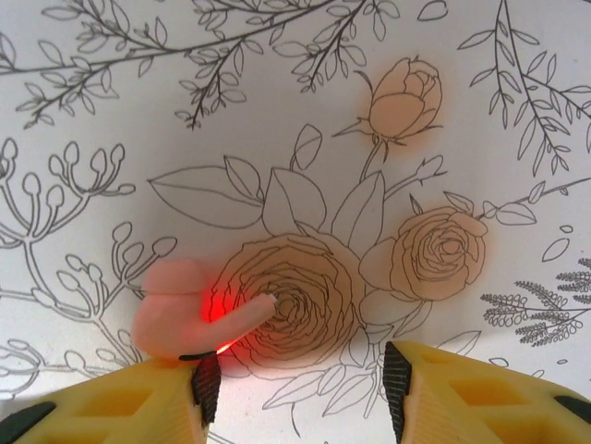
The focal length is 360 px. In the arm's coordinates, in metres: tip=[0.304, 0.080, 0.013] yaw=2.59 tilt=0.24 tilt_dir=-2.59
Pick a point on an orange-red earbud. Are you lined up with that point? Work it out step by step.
Orange-red earbud: at (186, 319)
Going straight down, the gripper lands at: (301, 353)
Error right in the image: about -0.027 m
Error up in the image: about 0.015 m
Image right, in the arm's axes = (cos(yaw), sin(yaw)) = (cos(2.59), sin(2.59)) = (-0.852, 0.524)
Image up, in the arm's axes = (-sin(yaw), cos(yaw)) = (-0.524, -0.852)
Move = error right * image right + error up * image up = -0.027 * (-0.852, 0.524) + 0.015 * (-0.524, -0.852) = (0.015, -0.027) m
Target = tip + move = (0.304, 0.080) + (0.015, -0.027) = (0.319, 0.053) m
Length of the move = sqrt(0.015^2 + (-0.027)^2) = 0.031 m
Lined up (within 0.02 m)? 0.031 >= 0.02, so no
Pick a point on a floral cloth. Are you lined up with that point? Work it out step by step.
Floral cloth: at (277, 112)
Going straight down, the gripper lands at: (301, 353)
Error right in the image: about -0.005 m
Error up in the image: about 0.062 m
Image right, in the arm's axes = (cos(yaw), sin(yaw)) = (cos(2.59), sin(2.59)) = (-0.852, 0.524)
Image up, in the arm's axes = (-sin(yaw), cos(yaw)) = (-0.524, -0.852)
Move = error right * image right + error up * image up = -0.005 * (-0.852, 0.524) + 0.062 * (-0.524, -0.852) = (-0.028, -0.055) m
Target = tip + move = (0.304, 0.080) + (-0.028, -0.055) = (0.276, 0.025) m
Length of the move = sqrt((-0.028)^2 + (-0.055)^2) = 0.062 m
Lined up (within 0.02 m)? 0.062 >= 0.02, so no
